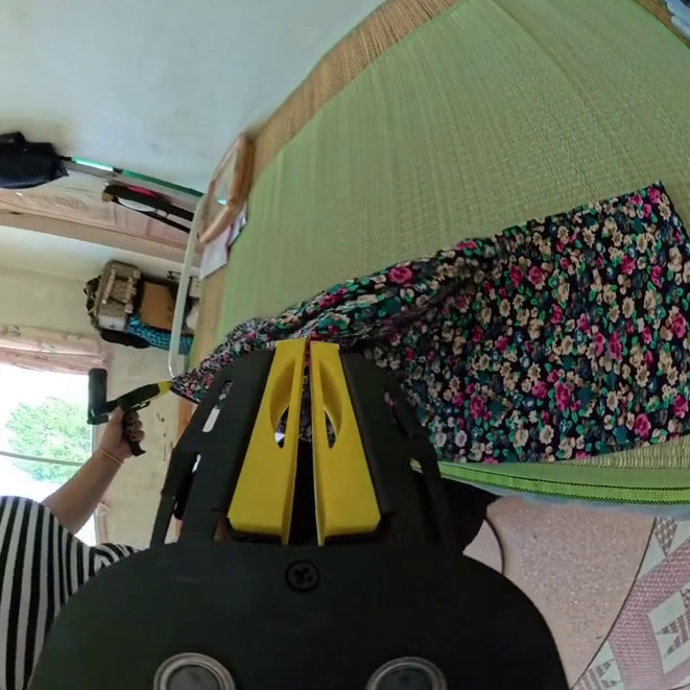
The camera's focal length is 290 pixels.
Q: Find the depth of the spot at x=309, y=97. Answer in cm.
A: 81.5 cm
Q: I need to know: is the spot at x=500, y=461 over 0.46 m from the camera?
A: no
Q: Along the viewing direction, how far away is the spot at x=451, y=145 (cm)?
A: 41.4 cm
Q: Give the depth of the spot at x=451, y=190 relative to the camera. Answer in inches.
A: 16.2 in
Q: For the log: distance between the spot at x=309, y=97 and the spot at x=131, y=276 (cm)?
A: 253.3 cm
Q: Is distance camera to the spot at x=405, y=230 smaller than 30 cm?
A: no
